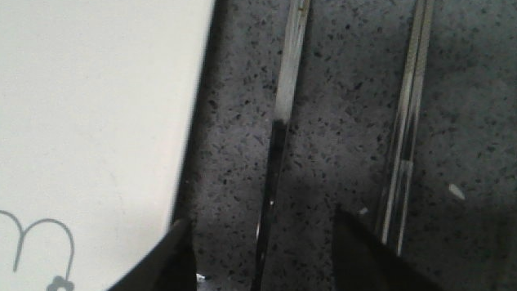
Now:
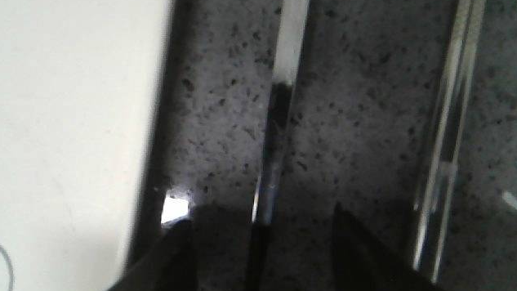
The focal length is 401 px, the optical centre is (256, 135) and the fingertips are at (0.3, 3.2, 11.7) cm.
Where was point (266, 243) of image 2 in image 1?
[271, 225]
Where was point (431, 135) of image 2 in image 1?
[393, 142]
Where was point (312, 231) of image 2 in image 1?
[306, 215]
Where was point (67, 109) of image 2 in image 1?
[122, 121]
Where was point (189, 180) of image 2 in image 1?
[213, 175]
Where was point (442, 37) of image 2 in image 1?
[398, 71]
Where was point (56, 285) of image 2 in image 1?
[108, 257]
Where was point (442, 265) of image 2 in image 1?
[405, 240]
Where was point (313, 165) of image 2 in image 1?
[306, 164]
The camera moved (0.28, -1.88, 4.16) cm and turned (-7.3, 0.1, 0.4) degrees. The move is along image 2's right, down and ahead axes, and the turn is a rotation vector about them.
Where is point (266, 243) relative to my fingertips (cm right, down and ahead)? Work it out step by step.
Match in image 1: (271, 225)
Lens distortion: small
With the camera's turn undone = (271, 225) rotated by (7.3, -0.1, -0.4) degrees = (270, 172)
Disparity in y = 172 − 243 = -71 px
Pixels from centre = 172 − 135 = 37 px
Depth = (focal length × move down − pixels from centre × move ahead) ÷ disparity = (401 × (-1.88) − 37 × 4.16) ÷ (-71) = (-753.88 − 153.92) ÷ (-71) = -907.8 ÷ (-71) = 12.8 cm
Right of the camera = (x − centre x) × depth ÷ focal length = (266 − 256) × 12.8 ÷ 401 = 0.3 cm
Down from the camera = (y − centre y) × depth ÷ focal length = (243 − 135) × 12.8 ÷ 401 = 3.4 cm
Offset = (right, down, depth) − fingertips = (0.3, 3.4, 12.8) − (0.3, 3.2, 11.7) = (0.0, 0.2, 1.1) cm
Between the fingers? maybe
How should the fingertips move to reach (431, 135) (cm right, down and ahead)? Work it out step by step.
Match in image 1: (393, 142)
Lens distortion: small
With the camera's turn undone = (393, 142) rotated by (7.3, -0.1, -0.4) degrees = (393, 90)
Disparity in y = 90 − 135 = -45 px
Pixels from centre = 90 − 135 = -45 px
Depth = (focal length × move down − pixels from centre × move ahead) ÷ disparity = (401 × (-1.88) − (-45) × 4.16) ÷ (-45) = (-753.88 − (-187.2)) ÷ (-45) = -566.68 ÷ (-45) = 12.6 cm
Right of the camera = (x − centre x) × depth ÷ focal length = (431 − 256) × 12.6 ÷ 401 = 5.5 cm
Down from the camera = (y − centre y) × depth ÷ focal length = (135 − 135) × 12.6 ÷ 401 = 0.0 cm
Offset = (right, down, depth) − fingertips = (5.5, 0.0, 12.6) − (0.3, 3.2, 11.7) = (5.2, -3.2, 0.9) cm
Between the fingers? no
